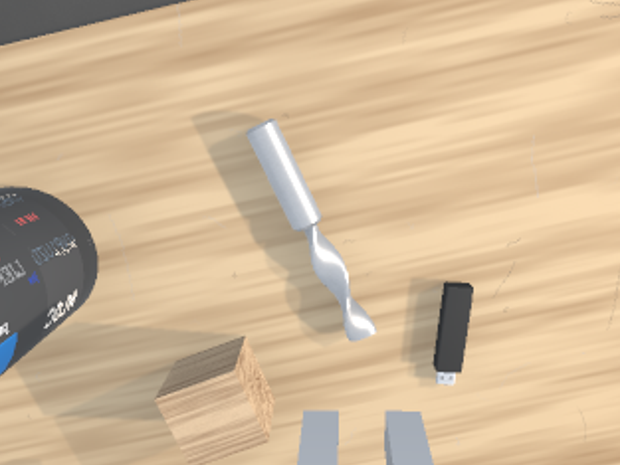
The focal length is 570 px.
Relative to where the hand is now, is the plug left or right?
right
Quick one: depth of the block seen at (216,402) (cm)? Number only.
21.9
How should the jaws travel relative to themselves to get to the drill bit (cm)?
1.9 left, 4.3 up, 7.6 forward
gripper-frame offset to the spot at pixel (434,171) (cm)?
3.2 right, 5.9 up, 9.0 forward
